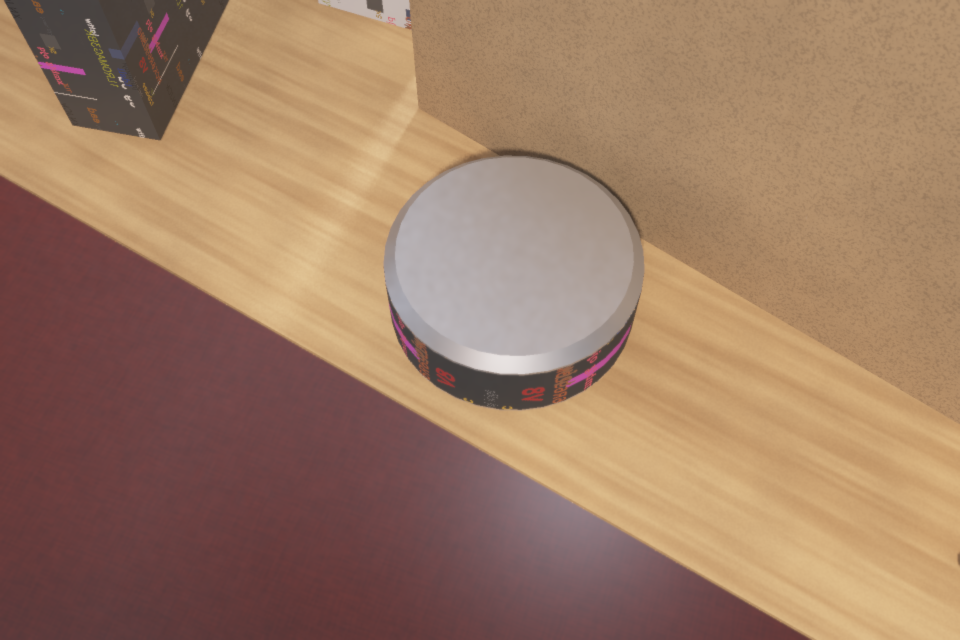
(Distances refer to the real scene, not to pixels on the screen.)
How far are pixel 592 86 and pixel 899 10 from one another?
107 mm

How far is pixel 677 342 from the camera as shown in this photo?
13.24 inches

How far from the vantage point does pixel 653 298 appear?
34.5 cm

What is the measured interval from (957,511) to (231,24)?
1.098 ft

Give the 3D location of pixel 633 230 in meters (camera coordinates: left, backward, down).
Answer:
(-0.050, -0.320, -0.029)

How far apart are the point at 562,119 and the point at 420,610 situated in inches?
38.42

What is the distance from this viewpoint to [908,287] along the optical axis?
29.0 cm

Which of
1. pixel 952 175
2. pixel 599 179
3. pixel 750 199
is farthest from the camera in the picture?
pixel 599 179

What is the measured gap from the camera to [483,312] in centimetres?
30.2

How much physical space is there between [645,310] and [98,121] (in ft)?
0.73

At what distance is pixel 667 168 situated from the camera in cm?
32.0

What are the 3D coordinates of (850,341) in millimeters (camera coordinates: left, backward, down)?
(-124, -325, 7)

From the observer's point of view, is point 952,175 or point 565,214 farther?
point 565,214

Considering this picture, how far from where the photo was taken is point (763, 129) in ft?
0.92

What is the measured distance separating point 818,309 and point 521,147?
0.400 ft

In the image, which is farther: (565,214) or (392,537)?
(392,537)

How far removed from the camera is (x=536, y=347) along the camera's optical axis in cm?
29.6

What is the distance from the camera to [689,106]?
0.959 feet

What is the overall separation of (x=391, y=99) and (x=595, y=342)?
15.2 cm

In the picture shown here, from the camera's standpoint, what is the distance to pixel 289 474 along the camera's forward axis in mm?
1296

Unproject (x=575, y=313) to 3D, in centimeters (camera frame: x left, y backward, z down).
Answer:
(-3.0, -30.2, -0.2)

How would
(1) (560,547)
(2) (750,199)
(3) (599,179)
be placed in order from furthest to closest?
1. (1) (560,547)
2. (3) (599,179)
3. (2) (750,199)

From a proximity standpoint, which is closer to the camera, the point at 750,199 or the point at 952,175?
the point at 952,175
